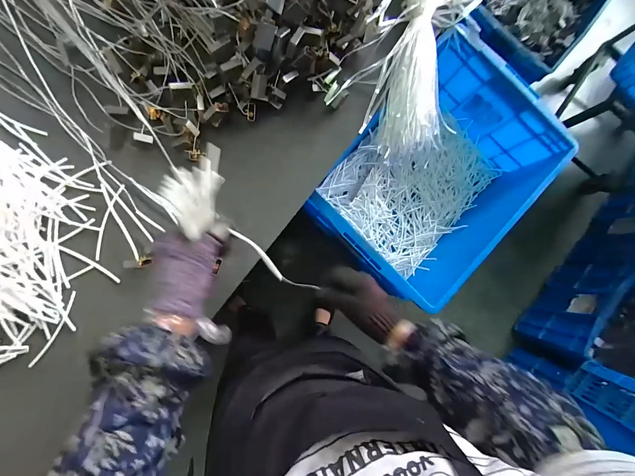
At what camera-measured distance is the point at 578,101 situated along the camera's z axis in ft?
4.11

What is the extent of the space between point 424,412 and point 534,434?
0.11m

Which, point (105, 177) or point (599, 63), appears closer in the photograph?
point (105, 177)

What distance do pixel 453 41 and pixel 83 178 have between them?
778 millimetres

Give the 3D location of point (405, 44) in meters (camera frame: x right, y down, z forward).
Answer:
(0.146, -0.322, 0.486)

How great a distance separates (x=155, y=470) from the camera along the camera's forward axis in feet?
0.91

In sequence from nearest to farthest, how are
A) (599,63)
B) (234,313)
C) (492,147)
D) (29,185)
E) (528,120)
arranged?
(29,185)
(528,120)
(492,147)
(234,313)
(599,63)

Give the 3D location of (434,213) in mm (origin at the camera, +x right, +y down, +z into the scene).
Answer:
(330, -70, 821)

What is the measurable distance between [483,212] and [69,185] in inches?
33.96

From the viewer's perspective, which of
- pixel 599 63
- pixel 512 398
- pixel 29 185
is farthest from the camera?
pixel 599 63

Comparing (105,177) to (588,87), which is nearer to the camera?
(105,177)

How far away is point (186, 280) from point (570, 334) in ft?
3.82

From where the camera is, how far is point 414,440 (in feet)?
0.77

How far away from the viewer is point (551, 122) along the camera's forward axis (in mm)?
648

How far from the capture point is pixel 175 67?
45.5cm

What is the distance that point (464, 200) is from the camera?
829 mm

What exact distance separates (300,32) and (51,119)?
1.361 ft

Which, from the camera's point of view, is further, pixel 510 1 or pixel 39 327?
pixel 510 1

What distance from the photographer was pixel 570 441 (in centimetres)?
26.5

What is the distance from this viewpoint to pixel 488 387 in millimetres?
348

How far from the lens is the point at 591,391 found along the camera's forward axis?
808 mm

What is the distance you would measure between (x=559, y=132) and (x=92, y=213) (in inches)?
36.70

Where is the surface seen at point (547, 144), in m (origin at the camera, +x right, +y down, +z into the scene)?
(0.538, -0.218, 0.683)
